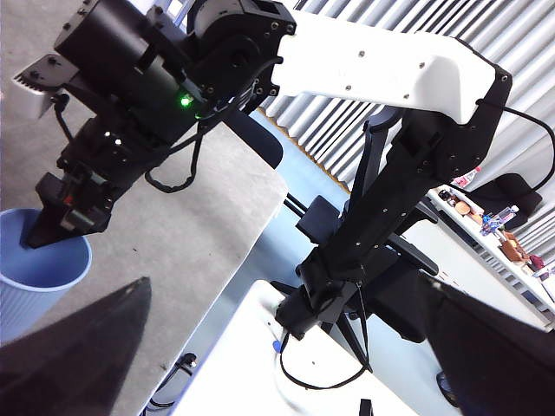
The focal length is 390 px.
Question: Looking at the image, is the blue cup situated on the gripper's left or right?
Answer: Left.

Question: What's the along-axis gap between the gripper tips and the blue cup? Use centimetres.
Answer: 21.1 cm.

